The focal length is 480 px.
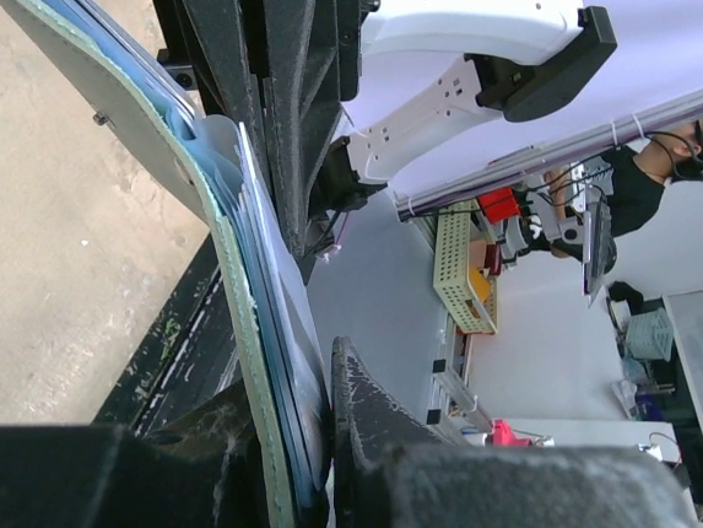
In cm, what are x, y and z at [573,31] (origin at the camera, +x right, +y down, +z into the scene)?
(16.2, -17.0, 35.0)

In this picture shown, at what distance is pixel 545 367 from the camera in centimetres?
296.0

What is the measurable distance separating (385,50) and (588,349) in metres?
3.02

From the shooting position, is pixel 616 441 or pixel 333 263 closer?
pixel 333 263

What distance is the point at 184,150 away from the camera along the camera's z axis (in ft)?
0.30

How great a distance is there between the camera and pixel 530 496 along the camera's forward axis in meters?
0.03

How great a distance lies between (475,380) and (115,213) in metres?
3.04

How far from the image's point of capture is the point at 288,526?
80 mm

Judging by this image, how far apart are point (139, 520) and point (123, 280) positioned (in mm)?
455

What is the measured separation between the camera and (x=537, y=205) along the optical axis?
964 mm

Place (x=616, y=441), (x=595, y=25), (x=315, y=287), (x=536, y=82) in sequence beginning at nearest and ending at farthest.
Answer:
1. (x=595, y=25)
2. (x=536, y=82)
3. (x=315, y=287)
4. (x=616, y=441)

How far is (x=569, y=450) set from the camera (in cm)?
3.4

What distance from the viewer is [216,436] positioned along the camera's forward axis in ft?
0.25

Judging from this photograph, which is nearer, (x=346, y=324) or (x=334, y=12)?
(x=334, y=12)

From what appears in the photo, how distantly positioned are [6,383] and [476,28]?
0.43m

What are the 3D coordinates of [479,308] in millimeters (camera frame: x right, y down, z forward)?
(283, 100, 1065)

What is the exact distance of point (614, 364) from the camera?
2.77m

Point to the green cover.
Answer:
(152,130)
